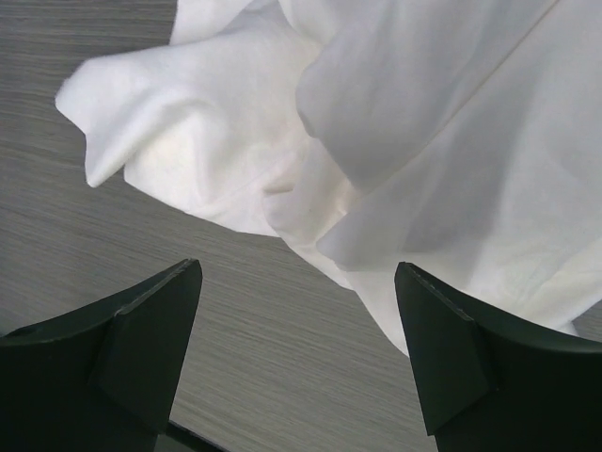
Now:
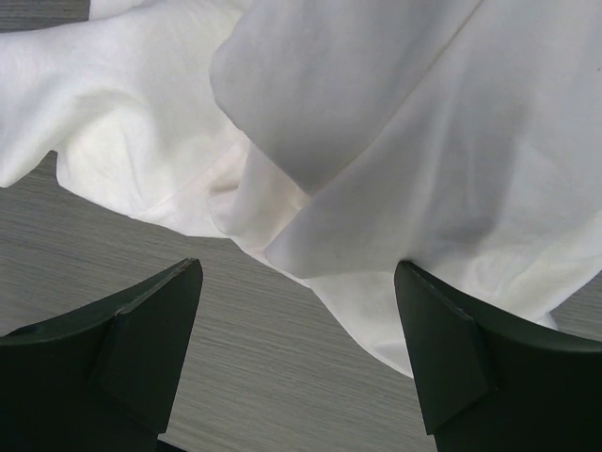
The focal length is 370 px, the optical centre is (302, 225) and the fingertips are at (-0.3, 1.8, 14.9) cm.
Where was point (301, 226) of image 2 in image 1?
[350, 224]
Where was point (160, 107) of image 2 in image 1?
[232, 116]
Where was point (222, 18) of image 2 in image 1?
[291, 45]
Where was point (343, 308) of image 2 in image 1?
[379, 306]
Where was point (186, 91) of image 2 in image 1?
[254, 104]
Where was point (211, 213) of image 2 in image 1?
[264, 211]
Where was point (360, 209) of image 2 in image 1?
[405, 211]
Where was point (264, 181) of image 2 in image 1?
[316, 184]
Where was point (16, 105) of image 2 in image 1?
[111, 117]
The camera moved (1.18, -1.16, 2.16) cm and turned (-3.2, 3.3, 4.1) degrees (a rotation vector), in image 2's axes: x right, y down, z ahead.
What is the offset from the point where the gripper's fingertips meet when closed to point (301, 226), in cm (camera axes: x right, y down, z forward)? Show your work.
In image 1: (350, 224)
Lens distortion: small
With the camera's turn undone = (350, 224) rotated by (3.2, -3.3, -4.1) degrees = (328, 201)
Disparity in x = 328 - 301 = 27 px
Pixels from centre = 328 - 302 = 26 px
Depth = (focal length × move right - pixels from centre × move ahead) / disparity = (370 × 1.18 - 26 × 2.16) / 27 = (436.6 - 56.16) / 27 = 380.44 / 27 = 14.1 cm
Right of the camera = (x - centre x) × depth / focal length = (301 - 302) × 14.1 / 370 = 0.0 cm
Down from the camera = (y - centre y) × depth / focal length = (226 - 225) × 14.1 / 370 = 0.0 cm
From the fingertips = (right, down, depth) - fingertips = (0.0, 0.0, 14.1) - (-0.3, 1.8, 14.9) = (0.3, -1.8, -0.8) cm
Would the fingertips close on that exact spot? maybe
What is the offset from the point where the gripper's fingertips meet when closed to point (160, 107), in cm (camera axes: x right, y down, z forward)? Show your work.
In image 1: (232, 116)
Lens distortion: small
With the camera's turn undone = (232, 116) rotated by (3.2, -3.3, -4.1) degrees = (200, 98)
Disparity in x = 200 - 160 = 40 px
Pixels from centre = 200 - 302 = -102 px
Depth = (focal length × move right - pixels from centre × move ahead) / disparity = (370 × 1.18 - (-102) × 2.16) / 40 = (436.6 - (-220.32)) / 40 = 656.92 / 40 = 16.4 cm
Right of the camera = (x - centre x) × depth / focal length = (160 - 302) × 16.4 / 370 = -6.3 cm
Down from the camera = (y - centre y) × depth / focal length = (107 - 225) × 16.4 / 370 = -5.2 cm
From the fingertips = (right, down, depth) - fingertips = (-6.3, -5.2, 16.4) - (-0.3, 1.8, 14.9) = (-6.0, -7.0, 1.5) cm
Would the fingertips close on that exact spot? no
